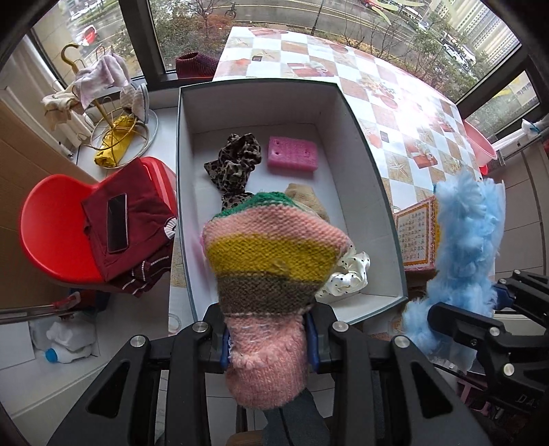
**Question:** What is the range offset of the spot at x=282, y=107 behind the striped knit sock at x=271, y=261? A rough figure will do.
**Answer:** Roughly 19 centimeters

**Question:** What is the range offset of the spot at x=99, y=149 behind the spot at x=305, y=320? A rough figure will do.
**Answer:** Roughly 55 centimeters

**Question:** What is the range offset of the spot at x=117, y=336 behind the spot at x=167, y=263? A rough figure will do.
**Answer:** Roughly 20 centimeters

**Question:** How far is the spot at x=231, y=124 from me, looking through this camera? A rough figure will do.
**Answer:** Roughly 28 centimeters

